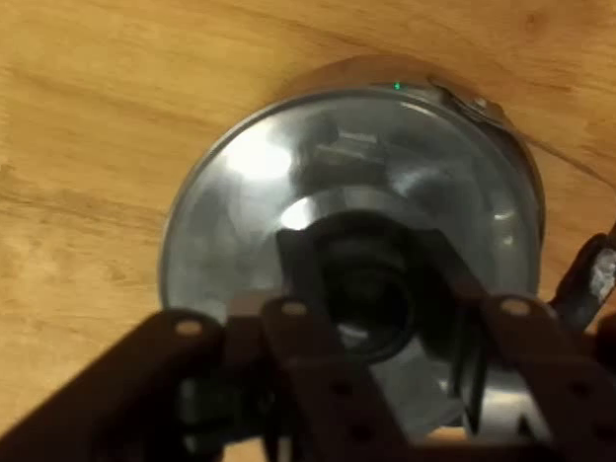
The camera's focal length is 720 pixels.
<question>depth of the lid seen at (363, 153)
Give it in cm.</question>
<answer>17.3cm.</answer>
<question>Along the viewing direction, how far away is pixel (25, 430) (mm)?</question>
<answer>93mm.</answer>
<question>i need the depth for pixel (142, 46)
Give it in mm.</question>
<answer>297mm.</answer>
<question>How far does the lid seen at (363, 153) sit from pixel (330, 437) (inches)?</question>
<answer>3.7in.</answer>
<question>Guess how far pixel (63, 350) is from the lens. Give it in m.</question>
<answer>0.358m.</answer>
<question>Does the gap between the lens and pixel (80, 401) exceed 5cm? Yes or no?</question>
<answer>Yes.</answer>
